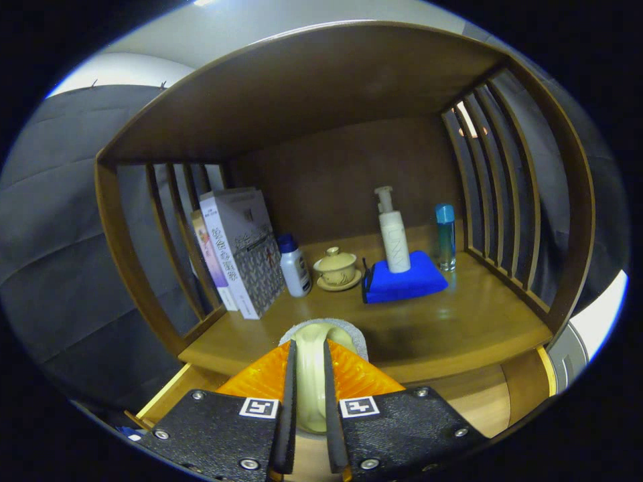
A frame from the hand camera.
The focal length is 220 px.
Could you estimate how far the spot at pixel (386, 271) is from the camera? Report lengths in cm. In camera coordinates, the spot at pixel (386, 271) has a depth of 39.1 cm.
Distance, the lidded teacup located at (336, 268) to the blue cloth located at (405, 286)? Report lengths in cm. The distance of the lidded teacup located at (336, 268) from the blue cloth located at (405, 286) is about 12.1 cm.
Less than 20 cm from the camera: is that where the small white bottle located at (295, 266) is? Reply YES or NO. NO
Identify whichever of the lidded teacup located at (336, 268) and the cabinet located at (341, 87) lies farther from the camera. Given the lidded teacup located at (336, 268) and the cabinet located at (341, 87), the farther one from the lens is the lidded teacup.
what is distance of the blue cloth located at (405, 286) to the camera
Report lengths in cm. Looking through the camera, the blue cloth located at (405, 286) is about 32.1 cm away.
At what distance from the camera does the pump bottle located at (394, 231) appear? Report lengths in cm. Relative to the camera, the pump bottle located at (394, 231) sits at a depth of 37.2 cm.
